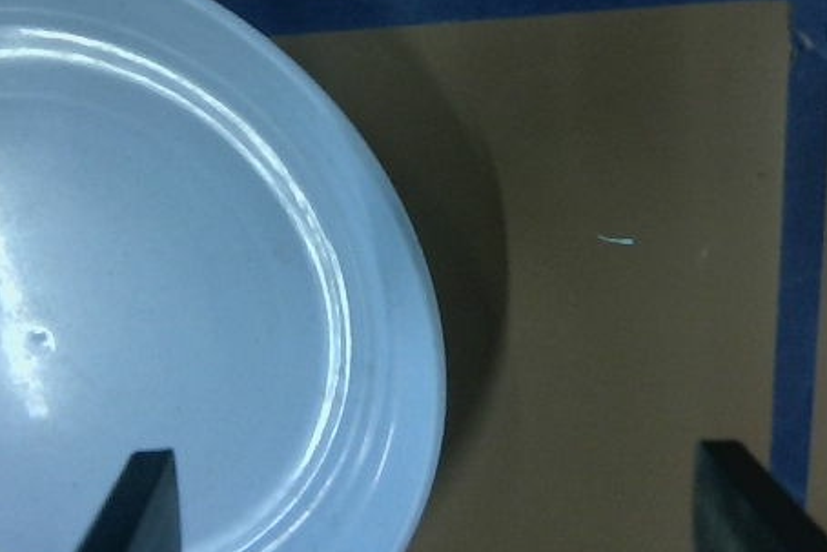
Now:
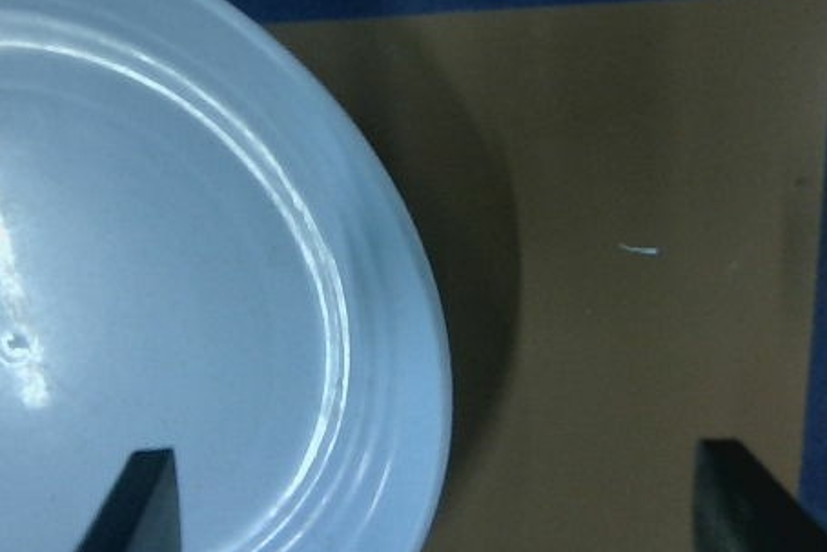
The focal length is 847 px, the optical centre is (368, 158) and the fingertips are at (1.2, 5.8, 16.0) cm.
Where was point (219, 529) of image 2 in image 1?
[231, 511]
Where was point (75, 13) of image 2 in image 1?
[94, 28]
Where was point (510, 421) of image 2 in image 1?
[501, 403]
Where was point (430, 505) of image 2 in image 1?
[427, 481]
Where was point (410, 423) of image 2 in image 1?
[407, 406]
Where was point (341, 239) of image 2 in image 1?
[342, 235]
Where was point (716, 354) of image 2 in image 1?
[691, 338]
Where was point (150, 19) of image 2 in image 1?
[164, 32]
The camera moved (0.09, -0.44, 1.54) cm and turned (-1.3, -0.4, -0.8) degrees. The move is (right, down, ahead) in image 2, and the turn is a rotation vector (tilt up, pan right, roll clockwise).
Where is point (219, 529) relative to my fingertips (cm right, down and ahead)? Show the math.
Match in image 1: (231, 511)
Lens distortion: small
With the camera's turn undone = (231, 511) rotated by (1.3, 0.4, 0.8) degrees = (234, 486)
Disparity in y = 486 - 529 = -43 px
Pixels from centre = 486 - 158 = 328 px
Depth = (focal length · move down - pixels from centre · move ahead) / disparity = (847 · (-0.44) - 328 · 1.54) / (-43) = (-372.68 - 505.12) / (-43) = -877.8 / (-43) = 20.4 cm
Right of the camera = (x - centre x) · depth / focal length = (219 - 368) · 20.4 / 847 = -3.6 cm
Down from the camera = (y - centre y) · depth / focal length = (529 - 158) · 20.4 / 847 = 8.9 cm
Offset = (right, down, depth) - fingertips = (-3.6, 8.9, 20.4) - (1.2, 5.8, 16.0) = (-4.8, 3.1, 4.4) cm
Would closing now pinch that exact spot? no
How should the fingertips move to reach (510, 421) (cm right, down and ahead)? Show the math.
Match in image 1: (501, 403)
Lens distortion: small
With the camera's turn undone = (501, 403) rotated by (1.3, 0.4, 0.8) degrees = (503, 384)
Disparity in y = 384 - 421 = -37 px
Pixels from centre = 384 - 158 = 226 px
Depth = (focal length · move down - pixels from centre · move ahead) / disparity = (847 · (-0.44) - 226 · 1.54) / (-37) = (-372.68 - 348.04) / (-37) = -720.72 / (-37) = 19.5 cm
Right of the camera = (x - centre x) · depth / focal length = (510 - 368) · 19.5 / 847 = 3.3 cm
Down from the camera = (y - centre y) · depth / focal length = (421 - 158) · 19.5 / 847 = 6.1 cm
Offset = (right, down, depth) - fingertips = (3.3, 6.1, 19.5) - (1.2, 5.8, 16.0) = (2.1, 0.3, 3.5) cm
Would closing now pinch that exact spot? no
